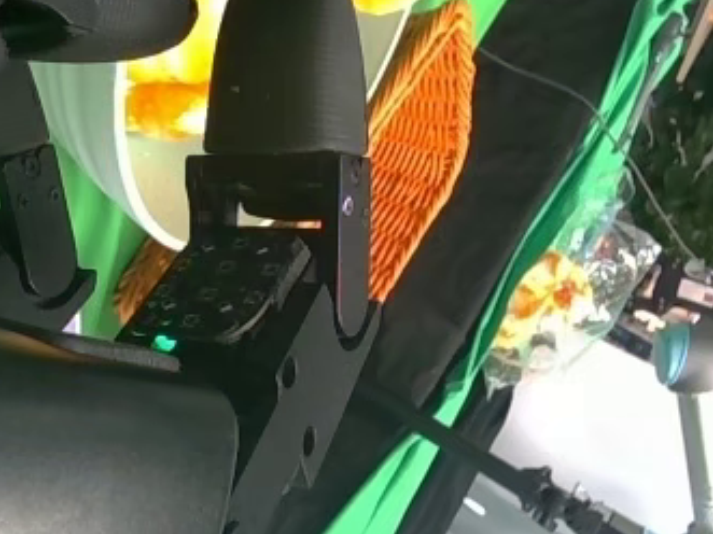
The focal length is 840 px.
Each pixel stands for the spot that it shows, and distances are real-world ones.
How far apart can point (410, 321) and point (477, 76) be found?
0.337 m

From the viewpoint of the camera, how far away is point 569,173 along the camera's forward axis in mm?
1022

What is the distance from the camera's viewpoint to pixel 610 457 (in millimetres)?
1827

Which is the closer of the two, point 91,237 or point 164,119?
point 164,119

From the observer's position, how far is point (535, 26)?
1100 mm

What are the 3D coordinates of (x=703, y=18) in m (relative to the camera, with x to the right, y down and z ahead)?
(1.146, -0.832, 2.889)

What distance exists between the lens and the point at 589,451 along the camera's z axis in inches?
72.30

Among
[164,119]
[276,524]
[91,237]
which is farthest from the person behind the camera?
[276,524]

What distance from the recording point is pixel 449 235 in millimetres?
1009

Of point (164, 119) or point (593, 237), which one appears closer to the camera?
point (164, 119)

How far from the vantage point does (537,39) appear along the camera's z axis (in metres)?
1.088

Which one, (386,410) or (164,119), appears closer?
(164,119)

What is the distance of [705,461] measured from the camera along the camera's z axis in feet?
5.076

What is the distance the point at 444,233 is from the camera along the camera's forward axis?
1.011 meters

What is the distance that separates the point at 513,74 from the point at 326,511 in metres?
0.576

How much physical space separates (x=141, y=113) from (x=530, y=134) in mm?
823

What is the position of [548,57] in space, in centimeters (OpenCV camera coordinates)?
(23.9, -26.5, 107.5)

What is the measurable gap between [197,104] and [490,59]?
34.21 inches

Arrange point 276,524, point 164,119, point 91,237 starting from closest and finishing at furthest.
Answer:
point 164,119, point 91,237, point 276,524

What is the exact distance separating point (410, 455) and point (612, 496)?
0.994m

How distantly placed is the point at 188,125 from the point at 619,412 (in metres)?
1.732

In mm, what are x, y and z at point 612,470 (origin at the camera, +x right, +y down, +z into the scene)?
(515, 412, 1816)

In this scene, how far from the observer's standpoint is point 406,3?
0.901 feet
